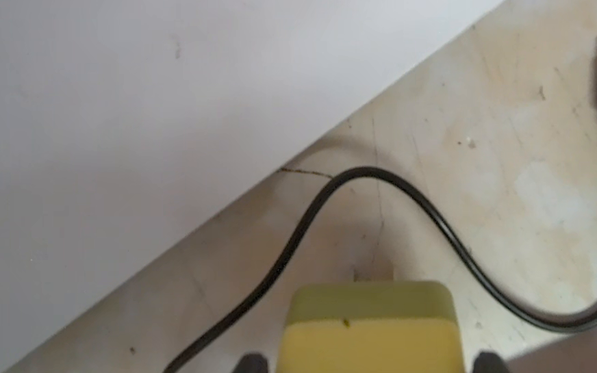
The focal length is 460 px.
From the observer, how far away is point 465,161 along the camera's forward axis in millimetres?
132

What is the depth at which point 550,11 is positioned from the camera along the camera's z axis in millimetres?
124

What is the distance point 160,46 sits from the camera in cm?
12.9

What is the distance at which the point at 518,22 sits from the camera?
126mm

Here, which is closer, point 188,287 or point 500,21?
point 500,21

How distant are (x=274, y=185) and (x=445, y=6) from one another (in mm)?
70

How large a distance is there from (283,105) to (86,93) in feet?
0.178

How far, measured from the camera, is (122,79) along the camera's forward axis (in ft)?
0.432

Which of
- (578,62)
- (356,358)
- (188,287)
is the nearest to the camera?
(356,358)

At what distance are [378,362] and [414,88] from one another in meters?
0.072

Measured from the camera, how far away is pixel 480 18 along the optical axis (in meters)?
0.116

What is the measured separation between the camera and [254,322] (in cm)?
14.7

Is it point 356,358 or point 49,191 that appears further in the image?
point 49,191

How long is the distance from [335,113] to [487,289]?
0.066 meters

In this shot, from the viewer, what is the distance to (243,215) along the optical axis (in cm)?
14.5

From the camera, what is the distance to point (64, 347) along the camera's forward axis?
6.17 inches

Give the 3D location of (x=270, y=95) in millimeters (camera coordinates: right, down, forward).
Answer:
(-7, -24, 126)

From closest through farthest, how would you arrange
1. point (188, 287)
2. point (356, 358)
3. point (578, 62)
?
1. point (356, 358)
2. point (578, 62)
3. point (188, 287)

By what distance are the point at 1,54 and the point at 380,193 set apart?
112 millimetres

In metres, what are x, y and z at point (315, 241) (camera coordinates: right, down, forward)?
(0.006, 0.015, 0.142)

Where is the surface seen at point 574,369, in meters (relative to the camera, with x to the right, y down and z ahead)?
(0.081, 0.050, 0.132)

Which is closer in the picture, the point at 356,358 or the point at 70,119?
the point at 356,358
